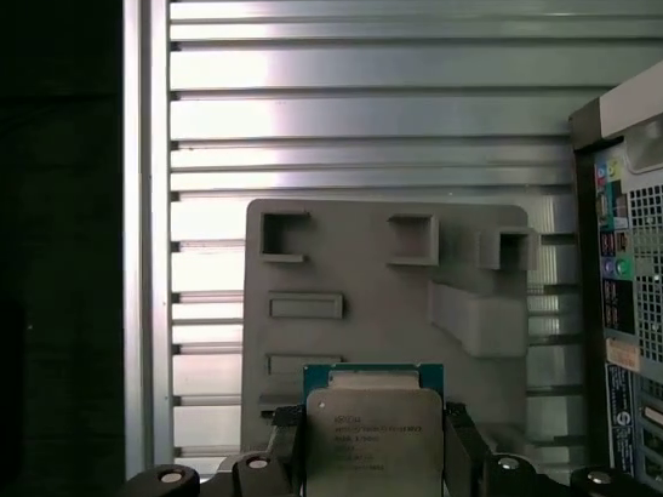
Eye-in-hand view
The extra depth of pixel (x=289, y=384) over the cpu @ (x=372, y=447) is 21.8 centimeters.
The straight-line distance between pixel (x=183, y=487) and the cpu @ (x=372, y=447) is 6.6 centimeters.
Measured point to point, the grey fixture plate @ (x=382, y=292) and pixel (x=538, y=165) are 16.1 centimeters apart.
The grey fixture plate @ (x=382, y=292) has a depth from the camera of 37.0 centimeters.
